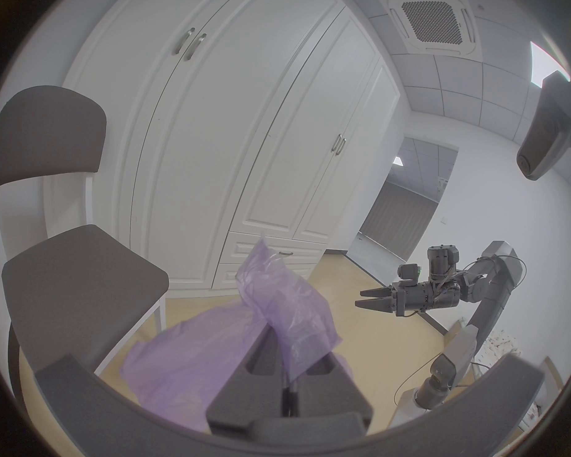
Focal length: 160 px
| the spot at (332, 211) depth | 41 inches |
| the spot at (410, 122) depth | 79 inches |
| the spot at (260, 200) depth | 28 inches |
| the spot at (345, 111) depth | 28 inches |
